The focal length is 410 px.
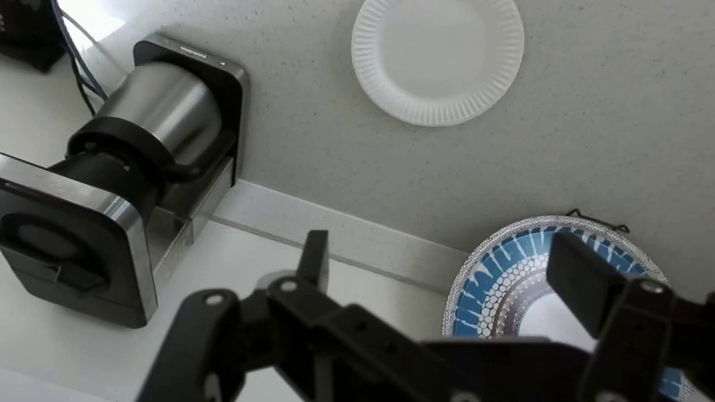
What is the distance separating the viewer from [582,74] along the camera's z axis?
0.538 metres

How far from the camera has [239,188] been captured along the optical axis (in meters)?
0.811

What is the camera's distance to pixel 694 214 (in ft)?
2.164

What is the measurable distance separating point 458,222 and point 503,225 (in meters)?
0.081

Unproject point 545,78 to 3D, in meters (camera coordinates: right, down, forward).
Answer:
(0.248, -0.167, 0.551)

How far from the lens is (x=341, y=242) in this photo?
79.5 centimetres

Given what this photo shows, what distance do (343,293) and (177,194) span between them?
0.332 m

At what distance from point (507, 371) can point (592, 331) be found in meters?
0.065

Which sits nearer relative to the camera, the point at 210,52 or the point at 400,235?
the point at 210,52

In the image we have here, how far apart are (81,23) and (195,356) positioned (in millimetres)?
732

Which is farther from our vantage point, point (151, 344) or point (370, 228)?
point (370, 228)

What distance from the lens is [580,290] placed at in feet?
0.452

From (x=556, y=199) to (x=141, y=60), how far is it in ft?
2.263

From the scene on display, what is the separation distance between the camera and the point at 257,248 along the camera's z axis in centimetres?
77.5

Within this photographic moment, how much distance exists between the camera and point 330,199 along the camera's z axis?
795mm

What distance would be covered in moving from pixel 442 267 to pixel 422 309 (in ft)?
0.311

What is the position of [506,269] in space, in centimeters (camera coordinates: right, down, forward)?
(25.7, 11.9, 72.6)

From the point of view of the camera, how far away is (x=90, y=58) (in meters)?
0.669

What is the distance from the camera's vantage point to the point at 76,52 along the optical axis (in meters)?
0.654

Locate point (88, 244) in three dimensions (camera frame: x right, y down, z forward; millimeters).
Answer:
(-307, 47, 462)

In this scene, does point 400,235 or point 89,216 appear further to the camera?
point 400,235

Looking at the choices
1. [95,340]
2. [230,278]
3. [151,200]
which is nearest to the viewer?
[151,200]

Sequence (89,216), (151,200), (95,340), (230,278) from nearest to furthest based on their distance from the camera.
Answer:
1. (89,216)
2. (151,200)
3. (95,340)
4. (230,278)
